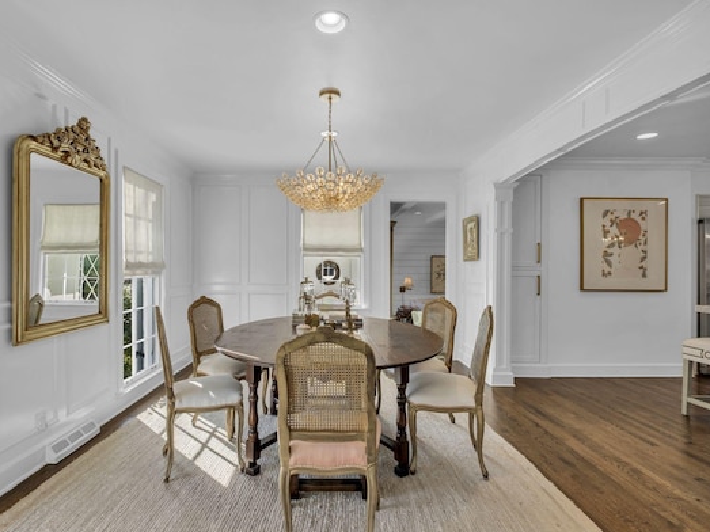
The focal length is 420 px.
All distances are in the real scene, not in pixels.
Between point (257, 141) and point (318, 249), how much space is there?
70.5 inches

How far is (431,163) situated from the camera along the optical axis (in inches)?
204

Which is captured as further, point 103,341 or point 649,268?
point 649,268

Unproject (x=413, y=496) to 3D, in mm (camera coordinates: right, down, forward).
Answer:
(314, 1262, 2353)

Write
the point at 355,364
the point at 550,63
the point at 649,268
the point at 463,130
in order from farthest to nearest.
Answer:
the point at 649,268 → the point at 463,130 → the point at 550,63 → the point at 355,364

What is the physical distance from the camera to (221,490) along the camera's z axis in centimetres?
232

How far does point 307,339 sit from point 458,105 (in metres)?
2.40

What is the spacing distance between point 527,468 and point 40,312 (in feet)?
10.3

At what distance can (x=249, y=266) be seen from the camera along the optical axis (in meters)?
5.53

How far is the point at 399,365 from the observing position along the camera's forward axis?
2272 mm

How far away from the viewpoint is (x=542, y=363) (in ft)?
16.2

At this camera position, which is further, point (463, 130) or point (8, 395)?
point (463, 130)

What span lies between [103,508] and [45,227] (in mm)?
1658

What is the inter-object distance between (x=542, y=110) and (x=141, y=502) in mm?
3769

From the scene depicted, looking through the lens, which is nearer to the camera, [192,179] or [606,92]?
[606,92]

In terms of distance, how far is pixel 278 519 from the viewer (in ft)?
6.88

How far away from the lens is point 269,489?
236cm

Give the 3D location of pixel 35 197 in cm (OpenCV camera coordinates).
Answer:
(-190, -41, 239)

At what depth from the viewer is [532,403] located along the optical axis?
4.01 meters

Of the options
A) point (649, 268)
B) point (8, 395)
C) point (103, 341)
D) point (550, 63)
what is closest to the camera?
point (8, 395)

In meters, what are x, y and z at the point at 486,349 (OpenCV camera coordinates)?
(0.77, 0.49, 2.56)

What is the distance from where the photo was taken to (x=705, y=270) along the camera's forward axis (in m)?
5.07

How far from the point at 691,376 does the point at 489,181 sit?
8.25ft
